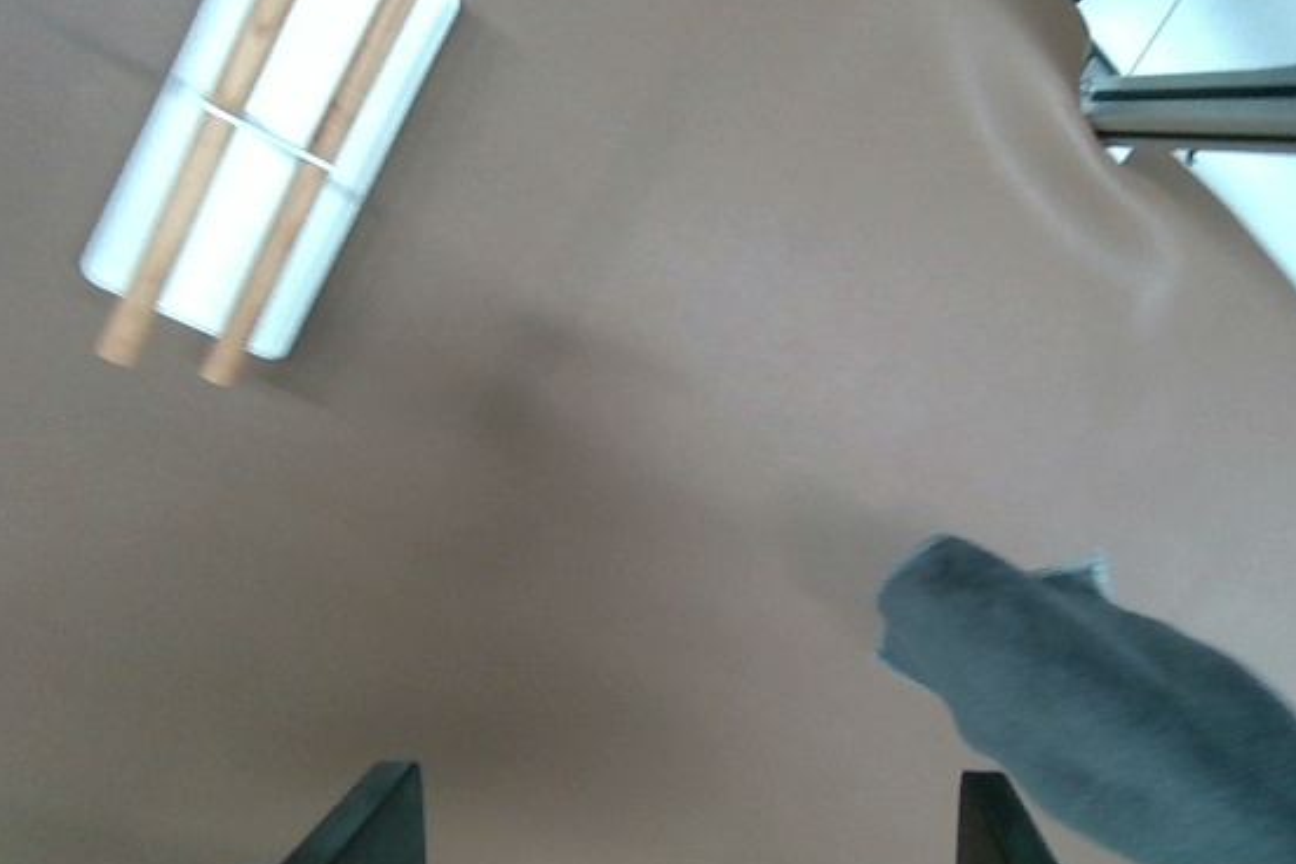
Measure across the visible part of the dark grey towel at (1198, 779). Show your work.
True span ≈ 5.6 cm
Edges: (1145, 863), (1259, 685)
Span in the image = √((1259 − 1145)² + (863 − 685)²) = 211 px
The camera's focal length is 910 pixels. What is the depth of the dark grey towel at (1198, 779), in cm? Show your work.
Depth = focal length × true span ÷ span in the image = 910 × 5.6 ÷ 211 = 24.2 cm
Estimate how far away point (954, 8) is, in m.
0.634
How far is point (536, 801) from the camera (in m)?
0.717
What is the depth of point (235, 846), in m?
0.632
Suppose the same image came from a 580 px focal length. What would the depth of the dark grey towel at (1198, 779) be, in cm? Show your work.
Depth = focal length × true span ÷ span in the image = 580 × 5.6 ÷ 211 = 15.4 cm
